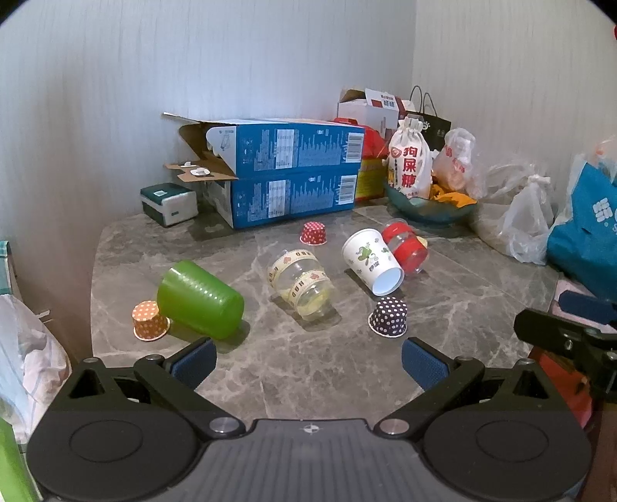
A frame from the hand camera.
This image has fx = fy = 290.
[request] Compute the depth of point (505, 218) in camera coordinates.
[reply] approximately 20.6 inches
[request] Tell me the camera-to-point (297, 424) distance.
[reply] approximately 2.4 inches
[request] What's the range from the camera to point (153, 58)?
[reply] approximately 17.6 inches
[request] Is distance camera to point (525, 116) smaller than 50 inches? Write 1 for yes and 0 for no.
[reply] 1
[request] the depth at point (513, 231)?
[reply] approximately 20.0 inches
